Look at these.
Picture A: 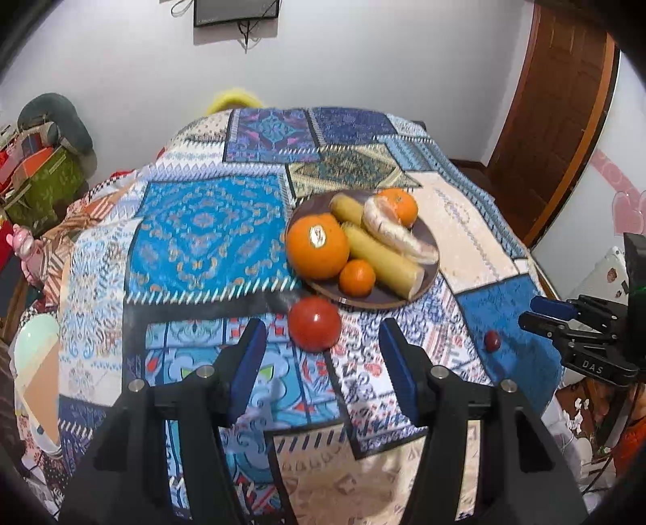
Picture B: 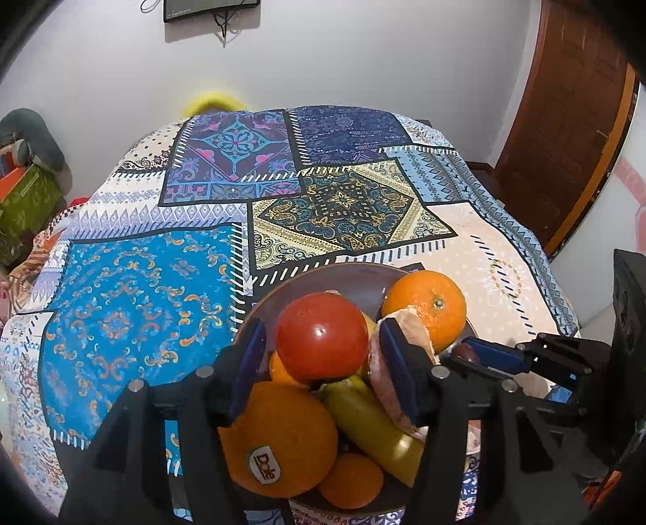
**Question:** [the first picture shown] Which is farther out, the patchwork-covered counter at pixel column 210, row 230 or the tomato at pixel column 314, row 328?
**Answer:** I'd go with the patchwork-covered counter.

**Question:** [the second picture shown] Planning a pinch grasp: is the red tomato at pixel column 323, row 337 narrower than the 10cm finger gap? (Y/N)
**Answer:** Y

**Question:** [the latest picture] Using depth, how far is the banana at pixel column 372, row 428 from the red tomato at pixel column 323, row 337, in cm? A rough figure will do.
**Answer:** I get 6cm.

